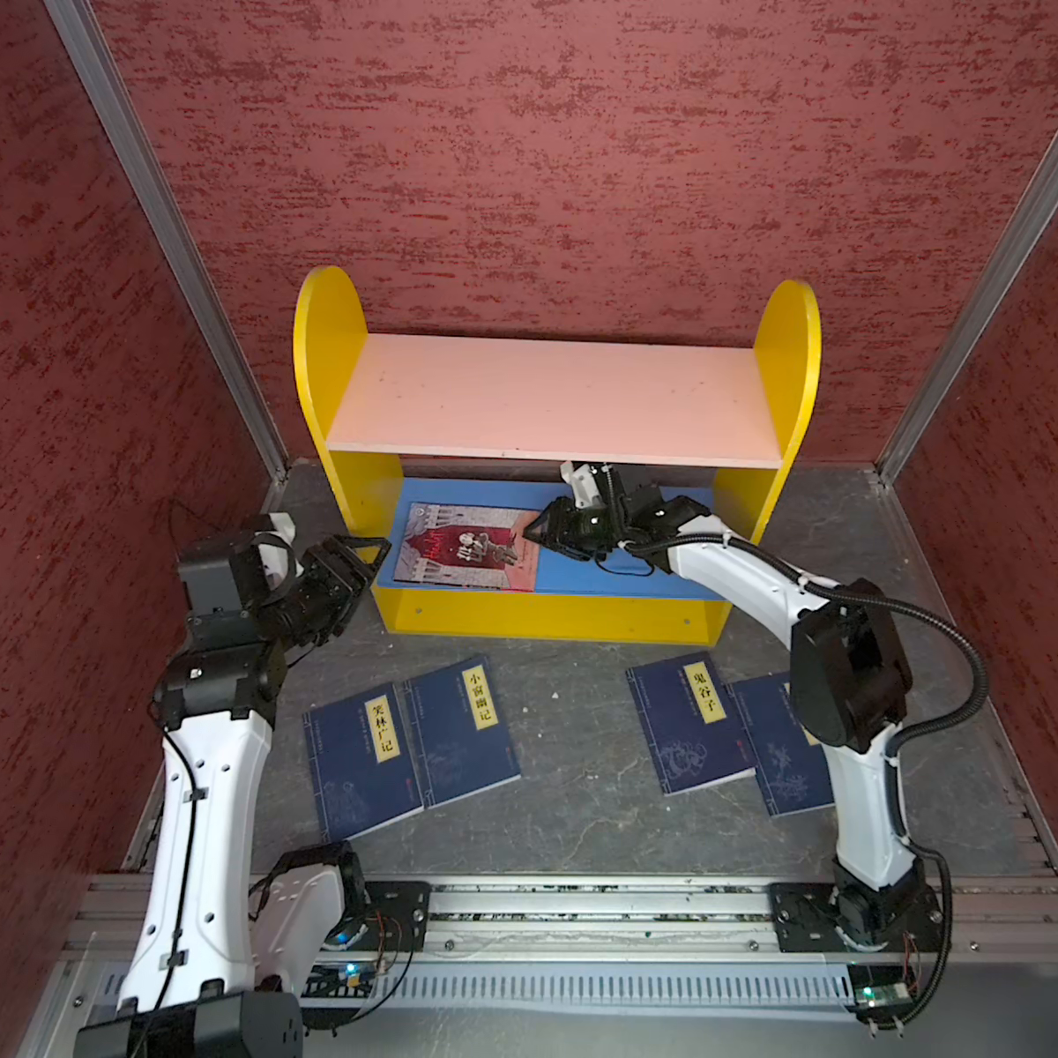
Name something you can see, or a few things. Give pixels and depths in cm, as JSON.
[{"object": "aluminium base rail", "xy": [1039, 925], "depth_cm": 76.9}]
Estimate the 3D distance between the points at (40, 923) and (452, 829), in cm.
45.5
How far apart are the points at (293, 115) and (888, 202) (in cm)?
79.6
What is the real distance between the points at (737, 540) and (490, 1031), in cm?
58.9
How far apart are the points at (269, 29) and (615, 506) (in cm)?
67.6
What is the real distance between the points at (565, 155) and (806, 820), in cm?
91.8
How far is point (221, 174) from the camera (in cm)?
85.9
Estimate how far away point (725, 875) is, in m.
0.79
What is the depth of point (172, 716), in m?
0.47
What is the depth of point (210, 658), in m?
0.51
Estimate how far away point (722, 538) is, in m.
0.66
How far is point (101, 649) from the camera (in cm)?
79.1
